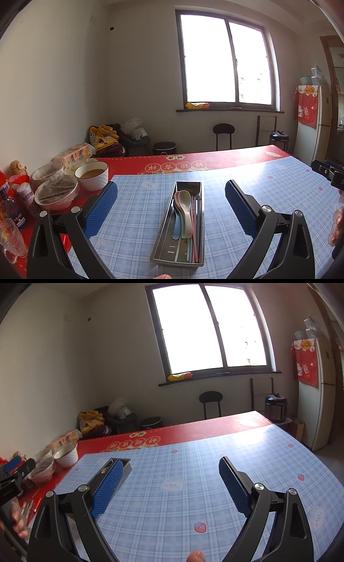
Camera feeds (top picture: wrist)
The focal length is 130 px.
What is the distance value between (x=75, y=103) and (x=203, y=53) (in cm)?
147.6

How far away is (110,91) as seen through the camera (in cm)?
130.0

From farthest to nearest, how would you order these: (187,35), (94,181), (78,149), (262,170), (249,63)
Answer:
(249,63) → (187,35) → (78,149) → (262,170) → (94,181)

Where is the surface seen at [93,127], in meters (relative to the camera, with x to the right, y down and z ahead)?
(-0.665, -0.105, 0.991)

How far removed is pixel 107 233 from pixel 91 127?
0.95m

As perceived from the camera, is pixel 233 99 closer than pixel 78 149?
No

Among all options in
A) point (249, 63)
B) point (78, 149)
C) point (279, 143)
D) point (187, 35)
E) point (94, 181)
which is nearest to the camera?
point (94, 181)

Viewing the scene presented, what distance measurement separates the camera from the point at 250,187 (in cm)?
39.6

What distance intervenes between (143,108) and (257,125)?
4.589ft

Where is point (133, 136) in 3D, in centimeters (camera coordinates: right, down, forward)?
(-35.8, -3.3, 120.2)

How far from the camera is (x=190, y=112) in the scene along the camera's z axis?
1.40 m

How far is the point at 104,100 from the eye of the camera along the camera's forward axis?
127.1 cm

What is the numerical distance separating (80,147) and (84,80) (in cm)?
60.2

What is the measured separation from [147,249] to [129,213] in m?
0.14

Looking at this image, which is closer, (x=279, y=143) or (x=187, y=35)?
(x=279, y=143)

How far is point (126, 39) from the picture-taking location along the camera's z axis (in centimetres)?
115.3

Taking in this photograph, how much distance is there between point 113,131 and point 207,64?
129.3 cm

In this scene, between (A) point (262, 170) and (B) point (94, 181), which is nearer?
(B) point (94, 181)

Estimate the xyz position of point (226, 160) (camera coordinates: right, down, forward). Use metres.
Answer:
(0.273, 0.106, 0.623)

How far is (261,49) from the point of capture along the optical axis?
1.32 metres

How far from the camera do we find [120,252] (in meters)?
0.20

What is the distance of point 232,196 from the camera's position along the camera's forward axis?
9.1 cm

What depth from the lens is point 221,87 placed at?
1.48 meters
